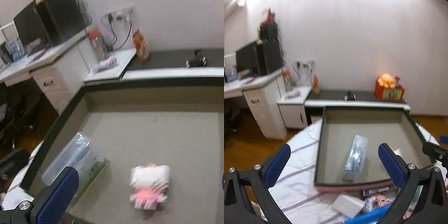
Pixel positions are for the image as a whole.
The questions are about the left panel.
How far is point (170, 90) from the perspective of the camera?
0.905 ft

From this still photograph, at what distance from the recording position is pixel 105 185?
22.7cm

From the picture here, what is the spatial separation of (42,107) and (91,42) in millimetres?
1346

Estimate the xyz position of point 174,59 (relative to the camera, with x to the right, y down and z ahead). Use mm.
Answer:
(395, -349, 1030)

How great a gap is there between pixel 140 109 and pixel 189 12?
3.225 ft

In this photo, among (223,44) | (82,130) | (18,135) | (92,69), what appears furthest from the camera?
(18,135)

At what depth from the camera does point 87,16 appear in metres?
1.251

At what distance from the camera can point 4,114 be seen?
5.294 feet

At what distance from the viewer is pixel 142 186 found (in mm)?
182

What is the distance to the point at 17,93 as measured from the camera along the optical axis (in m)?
1.766

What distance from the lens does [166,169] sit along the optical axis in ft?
0.619

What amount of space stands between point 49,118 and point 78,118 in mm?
1735

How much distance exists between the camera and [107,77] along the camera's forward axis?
1108mm

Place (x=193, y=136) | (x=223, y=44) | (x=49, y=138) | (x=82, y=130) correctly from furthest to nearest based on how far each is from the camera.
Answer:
(x=223, y=44) → (x=82, y=130) → (x=49, y=138) → (x=193, y=136)

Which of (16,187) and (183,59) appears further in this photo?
(183,59)

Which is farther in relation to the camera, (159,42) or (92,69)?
(92,69)

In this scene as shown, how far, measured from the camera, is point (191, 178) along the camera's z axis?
0.184 m

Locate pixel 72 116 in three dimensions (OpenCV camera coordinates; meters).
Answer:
(-0.079, 0.009, 0.334)

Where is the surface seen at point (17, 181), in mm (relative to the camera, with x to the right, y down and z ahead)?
(-211, 140, 310)

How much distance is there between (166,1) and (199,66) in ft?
1.653

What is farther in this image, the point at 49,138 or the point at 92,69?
the point at 92,69

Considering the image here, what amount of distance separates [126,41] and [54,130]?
115.6 centimetres

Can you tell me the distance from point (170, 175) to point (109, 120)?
161 mm
